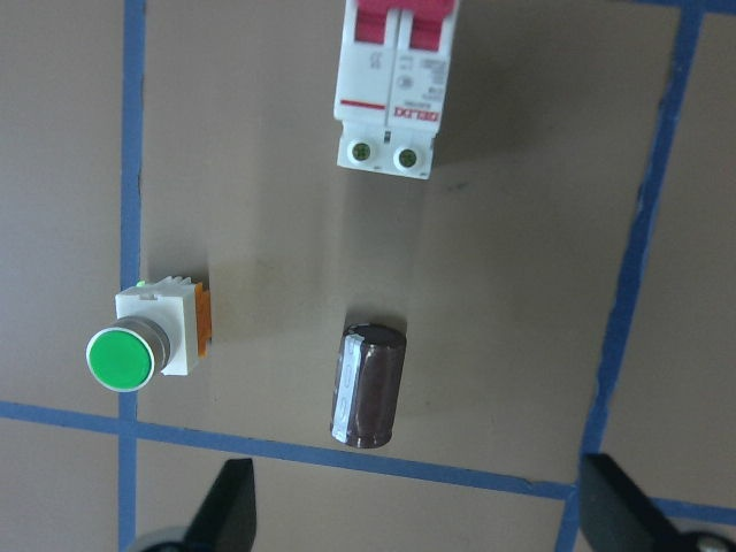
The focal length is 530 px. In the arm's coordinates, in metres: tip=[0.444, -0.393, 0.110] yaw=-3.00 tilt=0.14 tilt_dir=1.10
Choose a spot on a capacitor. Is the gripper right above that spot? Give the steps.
Capacitor: at (372, 347)
Spot straight below the gripper: (413, 346)
Offset right in the picture: about -0.018 m
Offset up in the picture: about 0.009 m
Picture right, in the arm's axes = (cos(yaw), sin(yaw)) = (cos(-3.00), sin(-3.00)) = (-0.990, -0.141)
Picture up, in the arm's axes = (-sin(yaw), cos(yaw)) = (0.141, -0.990)
Move = offset right * picture right + offset up * picture up = -0.018 * (-0.990, -0.141) + 0.009 * (0.141, -0.990) = (0.019, -0.006) m
Goal = tip + move = (0.444, -0.393) + (0.019, -0.006) = (0.463, -0.399) m
Distance to move = sqrt(0.019^2 + (-0.006)^2) = 0.01992 m
Lined up (within 0.02 m)? 0.01992 < 0.02, so yes
